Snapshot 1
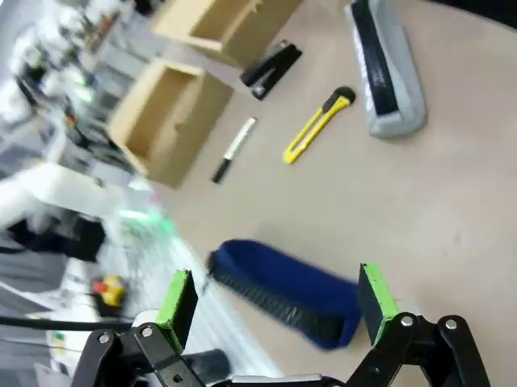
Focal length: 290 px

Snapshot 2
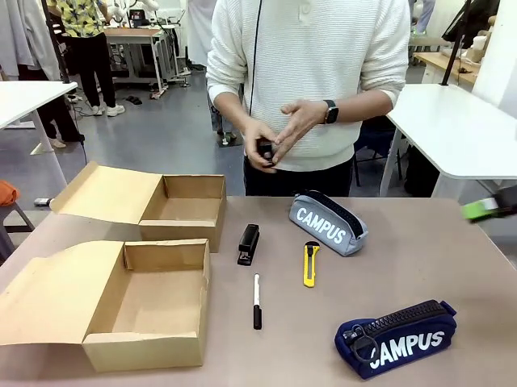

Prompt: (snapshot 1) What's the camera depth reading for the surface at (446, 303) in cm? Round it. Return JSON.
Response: {"estimate_cm": 27}

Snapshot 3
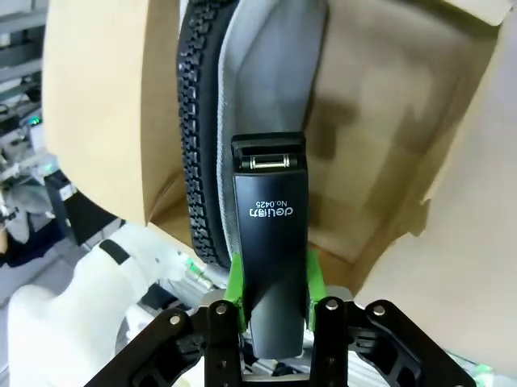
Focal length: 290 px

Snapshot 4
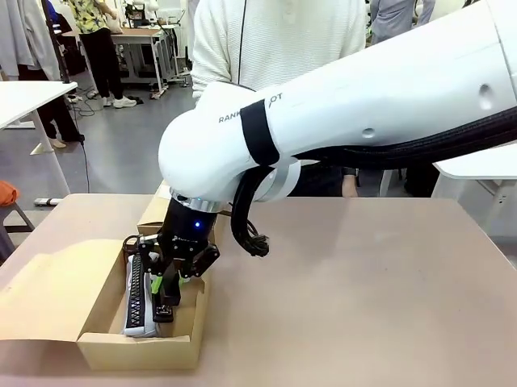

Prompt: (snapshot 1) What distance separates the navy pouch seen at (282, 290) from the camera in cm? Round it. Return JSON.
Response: {"estimate_cm": 32}

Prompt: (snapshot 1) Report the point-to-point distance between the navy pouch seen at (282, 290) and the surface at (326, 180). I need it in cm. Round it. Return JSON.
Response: {"estimate_cm": 17}

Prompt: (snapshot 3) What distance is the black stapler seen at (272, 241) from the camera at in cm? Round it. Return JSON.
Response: {"estimate_cm": 11}

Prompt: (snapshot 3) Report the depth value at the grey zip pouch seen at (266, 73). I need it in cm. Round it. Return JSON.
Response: {"estimate_cm": 15}

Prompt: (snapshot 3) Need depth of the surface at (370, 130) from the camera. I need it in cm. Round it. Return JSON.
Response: {"estimate_cm": 20}

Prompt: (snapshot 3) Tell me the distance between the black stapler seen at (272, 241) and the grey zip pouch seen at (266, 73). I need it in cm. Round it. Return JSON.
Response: {"estimate_cm": 9}

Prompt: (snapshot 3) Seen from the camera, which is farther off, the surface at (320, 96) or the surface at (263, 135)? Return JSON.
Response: {"estimate": "surface at (320, 96)"}

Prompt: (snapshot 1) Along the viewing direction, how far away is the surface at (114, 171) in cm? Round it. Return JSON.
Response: {"estimate_cm": 238}

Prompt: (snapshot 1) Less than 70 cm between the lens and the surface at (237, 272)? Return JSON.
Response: {"estimate": true}

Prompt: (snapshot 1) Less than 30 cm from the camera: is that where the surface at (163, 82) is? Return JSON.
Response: {"estimate": false}

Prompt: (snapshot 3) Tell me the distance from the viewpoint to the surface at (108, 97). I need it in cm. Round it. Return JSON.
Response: {"estimate_cm": 19}

